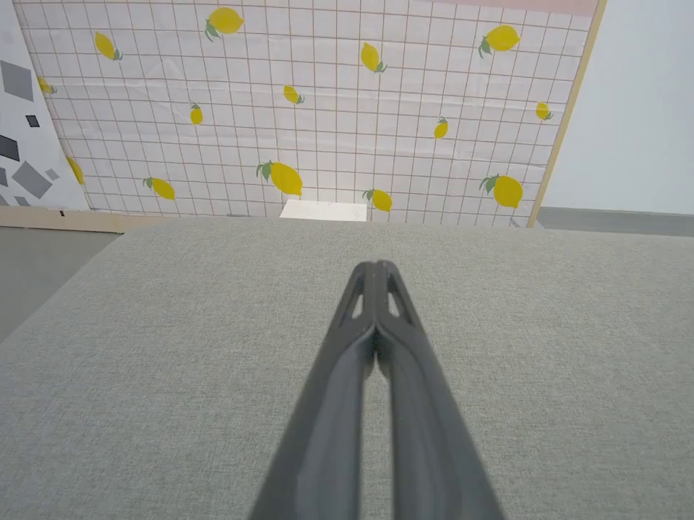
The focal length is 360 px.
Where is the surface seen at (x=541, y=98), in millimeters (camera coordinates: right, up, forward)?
(456, 382, 806)

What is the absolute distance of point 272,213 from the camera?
3.311ft

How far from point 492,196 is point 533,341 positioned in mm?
746

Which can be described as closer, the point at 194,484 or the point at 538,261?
the point at 194,484

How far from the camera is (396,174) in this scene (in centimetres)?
93.9

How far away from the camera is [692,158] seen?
3.377 ft

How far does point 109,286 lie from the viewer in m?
0.362

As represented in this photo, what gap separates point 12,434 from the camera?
23.4 cm

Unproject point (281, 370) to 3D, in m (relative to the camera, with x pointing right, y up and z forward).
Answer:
(-0.049, -0.082, 0.271)

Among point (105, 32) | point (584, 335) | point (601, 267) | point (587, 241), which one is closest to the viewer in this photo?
point (584, 335)

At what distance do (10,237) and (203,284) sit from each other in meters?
1.165

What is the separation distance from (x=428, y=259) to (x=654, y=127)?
1084 millimetres

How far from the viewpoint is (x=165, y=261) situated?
39.6 centimetres

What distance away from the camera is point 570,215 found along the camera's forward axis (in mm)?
1172

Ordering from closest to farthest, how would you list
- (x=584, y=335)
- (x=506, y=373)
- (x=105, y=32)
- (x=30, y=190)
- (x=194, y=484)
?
(x=194, y=484)
(x=506, y=373)
(x=584, y=335)
(x=105, y=32)
(x=30, y=190)

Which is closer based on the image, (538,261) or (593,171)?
(538,261)

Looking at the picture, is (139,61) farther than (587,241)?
Yes

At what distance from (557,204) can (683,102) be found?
433mm

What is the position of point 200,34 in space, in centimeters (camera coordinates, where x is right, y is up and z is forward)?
(-32.5, 50.0, 77.1)

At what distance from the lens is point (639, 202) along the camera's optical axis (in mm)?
1127

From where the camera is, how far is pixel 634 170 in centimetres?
106.3

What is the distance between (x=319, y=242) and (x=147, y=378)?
0.723 ft

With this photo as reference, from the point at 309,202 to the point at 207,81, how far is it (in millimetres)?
381
